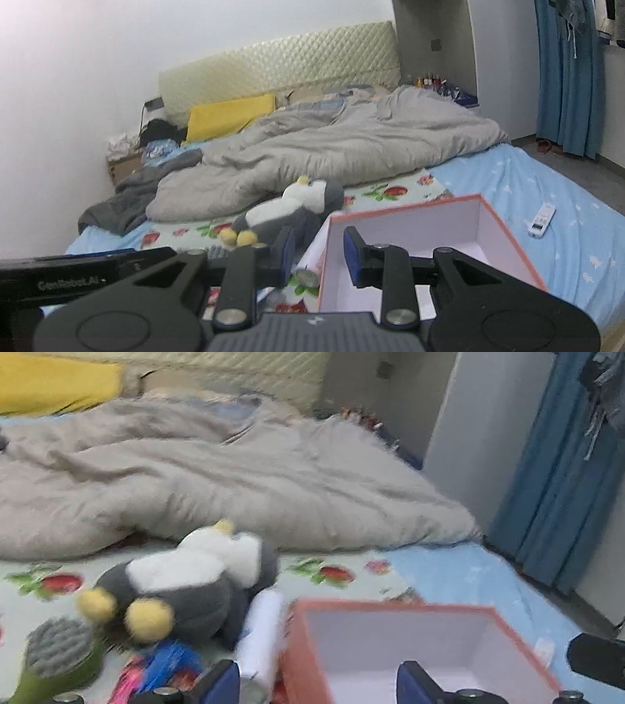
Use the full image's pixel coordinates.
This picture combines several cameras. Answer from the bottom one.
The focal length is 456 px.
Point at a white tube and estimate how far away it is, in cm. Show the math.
Pixel: (263, 646)
Edge pixels: (236, 646), (279, 653)
Apparent size = √((279 − 236)² + (653 − 646)²) = 44 px
Actual size ≈ 5.5 cm
Distance from the camera = focal length × actual size / apparent size = 456 × 5.5 / 44 = 57.0 cm
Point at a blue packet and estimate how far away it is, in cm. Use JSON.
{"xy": [163, 664], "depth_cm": 47.0}
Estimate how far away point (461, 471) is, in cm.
228.2
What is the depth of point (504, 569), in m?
1.098
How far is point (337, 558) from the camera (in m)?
0.923
